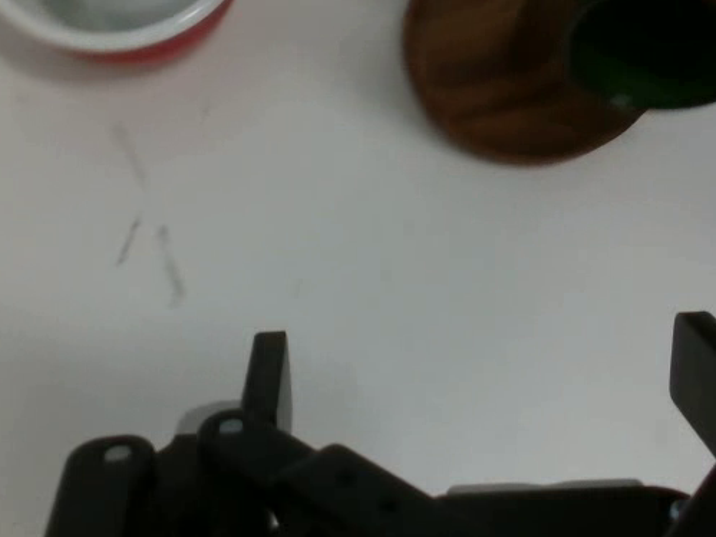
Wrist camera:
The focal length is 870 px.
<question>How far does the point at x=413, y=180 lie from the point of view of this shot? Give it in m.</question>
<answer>Roughly 0.474 metres.</answer>
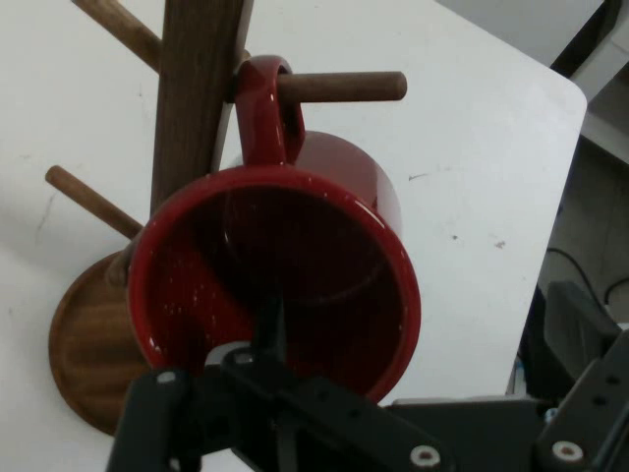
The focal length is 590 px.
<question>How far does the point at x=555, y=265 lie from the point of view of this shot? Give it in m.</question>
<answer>Roughly 1.345 metres.</answer>
